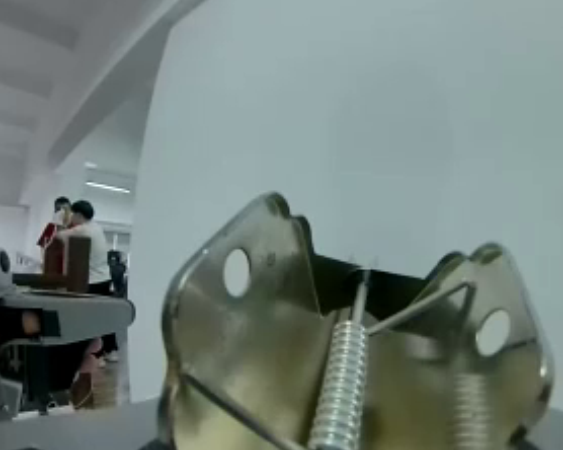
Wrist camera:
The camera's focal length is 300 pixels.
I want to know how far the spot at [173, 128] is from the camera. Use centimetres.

94.3 centimeters

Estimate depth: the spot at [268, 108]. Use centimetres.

64.5 centimeters

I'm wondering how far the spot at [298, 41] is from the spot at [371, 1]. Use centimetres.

18.2 centimeters

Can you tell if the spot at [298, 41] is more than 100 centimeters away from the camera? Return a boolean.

False

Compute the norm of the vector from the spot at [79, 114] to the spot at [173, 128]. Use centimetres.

170.8 centimeters

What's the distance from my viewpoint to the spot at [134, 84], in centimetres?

164.2 centimeters

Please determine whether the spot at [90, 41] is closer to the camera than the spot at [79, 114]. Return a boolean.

False

